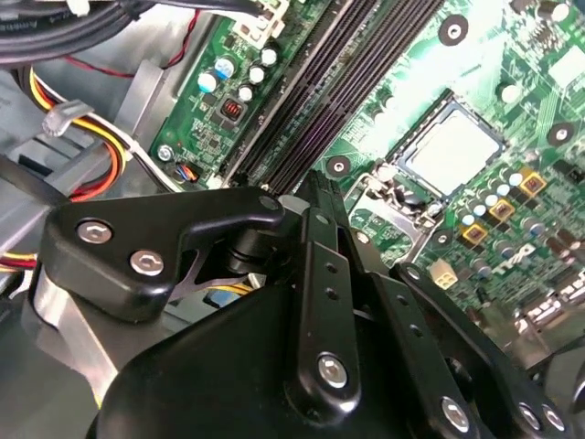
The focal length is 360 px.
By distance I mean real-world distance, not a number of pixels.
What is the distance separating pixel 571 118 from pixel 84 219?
7.96 inches

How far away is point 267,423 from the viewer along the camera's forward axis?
5.7cm

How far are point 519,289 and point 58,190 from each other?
25.0 cm

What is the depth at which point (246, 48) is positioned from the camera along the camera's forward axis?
0.150 meters

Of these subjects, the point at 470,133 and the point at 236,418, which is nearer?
the point at 236,418

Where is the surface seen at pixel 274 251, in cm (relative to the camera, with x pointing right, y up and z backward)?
(-0.5, -1.1, -11.3)

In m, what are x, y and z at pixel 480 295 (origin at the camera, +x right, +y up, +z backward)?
(0.116, -0.048, -0.221)

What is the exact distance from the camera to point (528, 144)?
0.174 m

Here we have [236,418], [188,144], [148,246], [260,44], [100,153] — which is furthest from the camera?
[188,144]

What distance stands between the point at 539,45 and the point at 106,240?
0.588 feet

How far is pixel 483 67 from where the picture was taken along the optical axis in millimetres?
155

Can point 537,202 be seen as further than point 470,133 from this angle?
Yes

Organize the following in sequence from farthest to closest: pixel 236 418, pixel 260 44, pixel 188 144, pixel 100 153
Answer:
pixel 188 144 → pixel 100 153 → pixel 260 44 → pixel 236 418

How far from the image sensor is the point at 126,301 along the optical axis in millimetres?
68

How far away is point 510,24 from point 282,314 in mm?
151

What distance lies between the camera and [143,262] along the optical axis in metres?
0.072

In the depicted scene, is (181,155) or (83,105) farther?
(181,155)

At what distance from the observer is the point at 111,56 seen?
0.544 ft

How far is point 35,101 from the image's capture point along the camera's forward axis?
0.433 ft

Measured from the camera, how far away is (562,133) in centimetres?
17.0

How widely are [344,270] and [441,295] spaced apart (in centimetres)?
4.0

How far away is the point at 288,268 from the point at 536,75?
143 millimetres

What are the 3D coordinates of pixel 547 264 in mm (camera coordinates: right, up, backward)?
(152, -28, -213)
